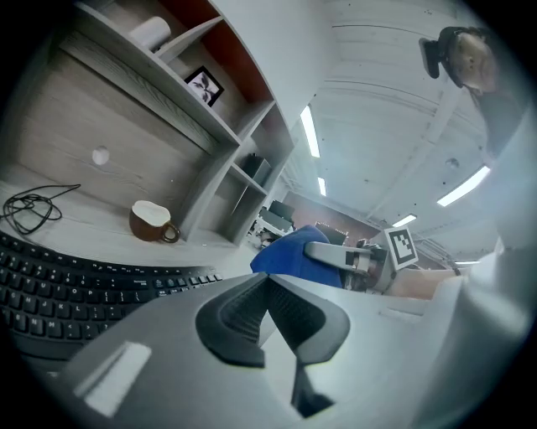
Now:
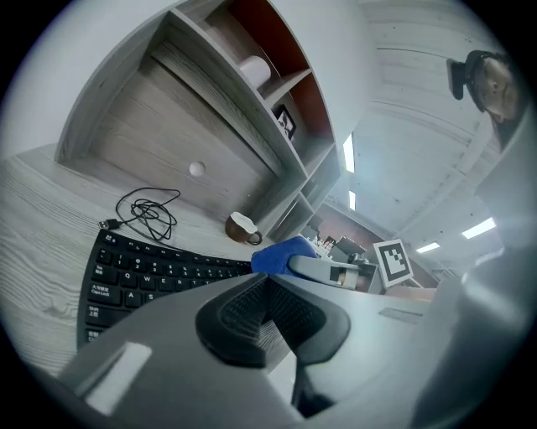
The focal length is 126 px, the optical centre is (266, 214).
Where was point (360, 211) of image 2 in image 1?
[331, 196]
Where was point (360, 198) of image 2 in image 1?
[329, 183]
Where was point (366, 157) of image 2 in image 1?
[330, 141]
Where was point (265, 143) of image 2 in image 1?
[179, 110]
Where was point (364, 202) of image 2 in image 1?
[334, 186]
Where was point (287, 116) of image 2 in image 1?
[209, 77]
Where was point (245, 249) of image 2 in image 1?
[156, 249]
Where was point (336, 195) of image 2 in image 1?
[305, 184]
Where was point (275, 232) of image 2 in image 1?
[227, 226]
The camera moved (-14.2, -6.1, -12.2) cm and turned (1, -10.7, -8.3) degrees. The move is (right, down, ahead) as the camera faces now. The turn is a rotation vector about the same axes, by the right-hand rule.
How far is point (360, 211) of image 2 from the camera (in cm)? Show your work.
Match in image 1: (331, 196)
Lens distortion: too large to triangulate
Depth ≈ 386.0 cm
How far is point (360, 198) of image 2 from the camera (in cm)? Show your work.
Match in image 1: (329, 183)
Lens distortion: too large to triangulate
Depth ≈ 327.3 cm
